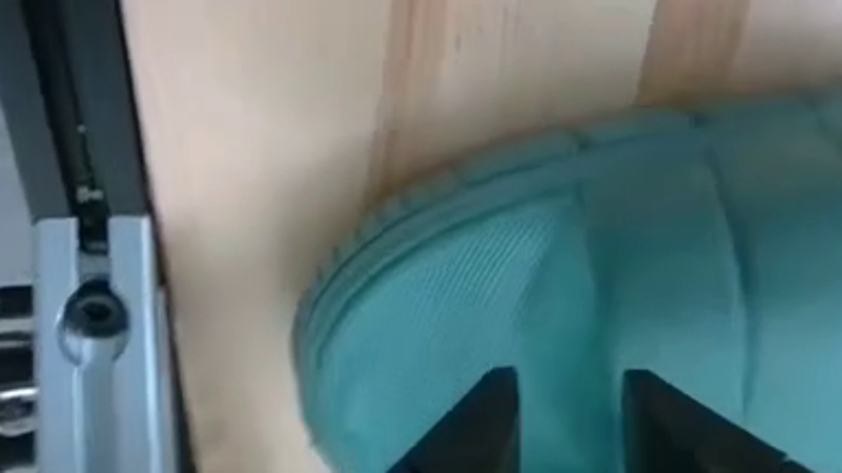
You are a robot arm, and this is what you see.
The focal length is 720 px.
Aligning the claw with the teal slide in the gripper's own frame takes 4.7 centimetres right and 0.9 centimetres up.
